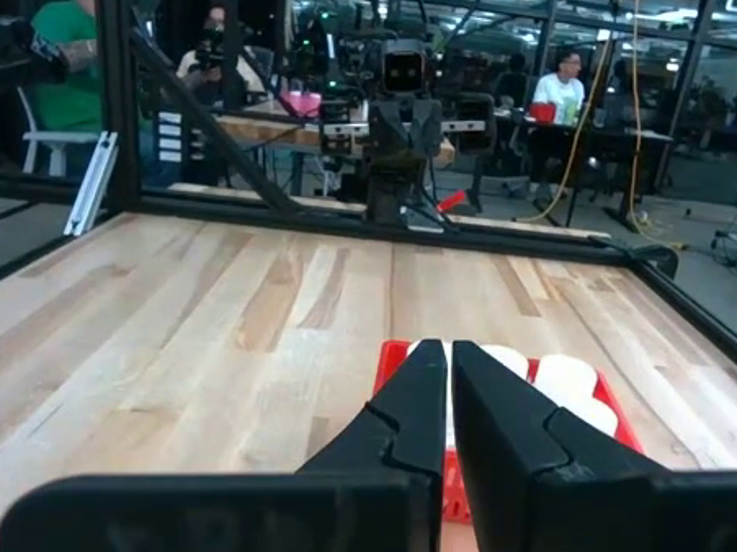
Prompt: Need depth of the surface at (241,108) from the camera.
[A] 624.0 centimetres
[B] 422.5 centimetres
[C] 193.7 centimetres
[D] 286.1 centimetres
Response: [C]

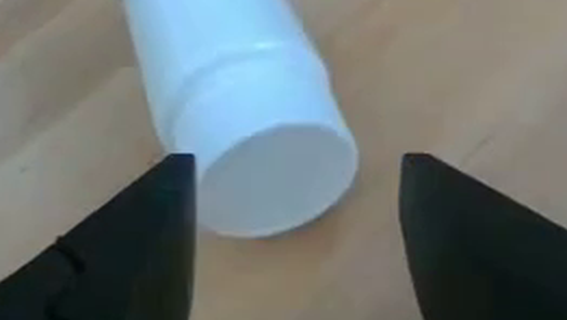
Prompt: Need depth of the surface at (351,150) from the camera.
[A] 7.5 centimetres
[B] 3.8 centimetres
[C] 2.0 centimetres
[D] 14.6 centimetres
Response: [D]

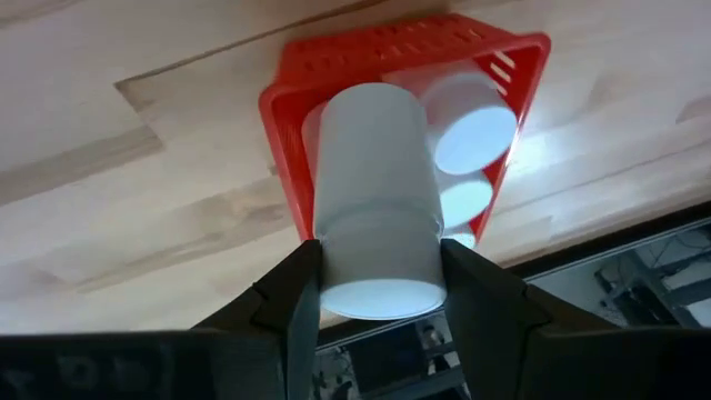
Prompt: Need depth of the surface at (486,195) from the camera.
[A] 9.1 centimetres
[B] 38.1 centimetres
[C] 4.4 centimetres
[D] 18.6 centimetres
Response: [D]

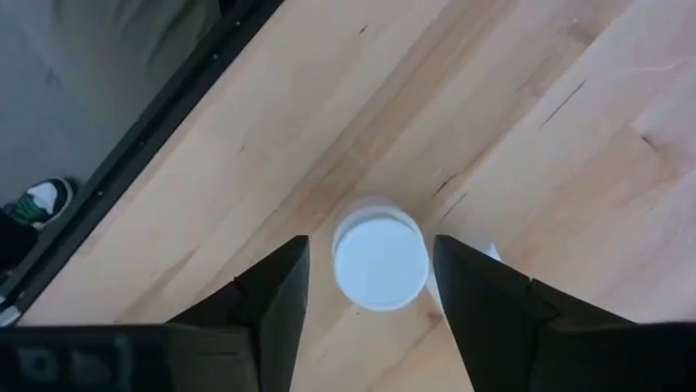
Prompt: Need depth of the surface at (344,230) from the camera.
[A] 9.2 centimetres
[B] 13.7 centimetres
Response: [B]

